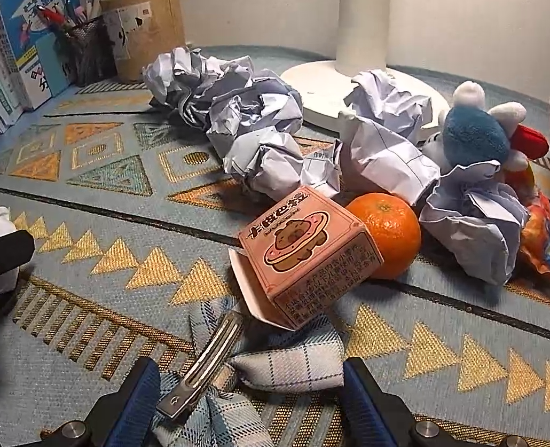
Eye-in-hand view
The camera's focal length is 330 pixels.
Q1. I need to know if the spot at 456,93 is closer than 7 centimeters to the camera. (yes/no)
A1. No.

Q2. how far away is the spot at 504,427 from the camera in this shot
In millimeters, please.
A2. Approximately 95 millimeters.

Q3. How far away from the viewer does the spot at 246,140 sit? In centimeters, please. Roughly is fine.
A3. Approximately 17 centimeters.

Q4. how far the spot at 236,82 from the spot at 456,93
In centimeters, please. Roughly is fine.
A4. Approximately 13 centimeters.

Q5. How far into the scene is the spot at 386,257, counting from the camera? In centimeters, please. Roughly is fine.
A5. Approximately 13 centimeters.

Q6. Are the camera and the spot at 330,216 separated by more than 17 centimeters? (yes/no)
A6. No.

